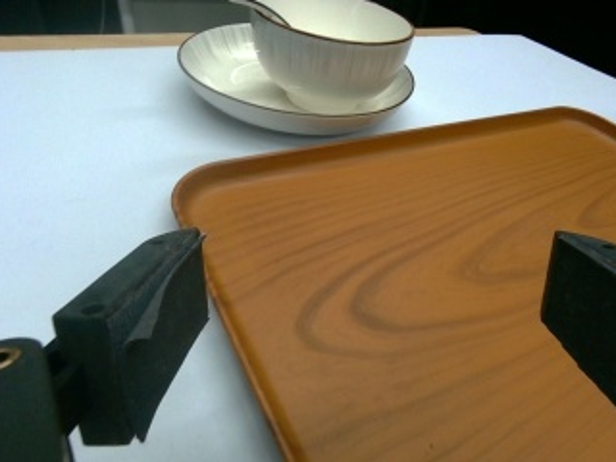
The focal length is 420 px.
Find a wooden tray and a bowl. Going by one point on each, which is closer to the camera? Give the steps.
Wooden tray: at (382, 235), depth ≈ 23.1 cm
Bowl: at (333, 58), depth ≈ 25.8 cm
Comparison: 23.1 < 25.8
Closer: wooden tray
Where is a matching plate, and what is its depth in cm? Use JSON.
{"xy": [220, 62], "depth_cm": 34.7}
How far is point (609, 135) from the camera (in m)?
0.371
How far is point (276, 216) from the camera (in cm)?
23.0
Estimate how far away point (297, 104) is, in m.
0.309
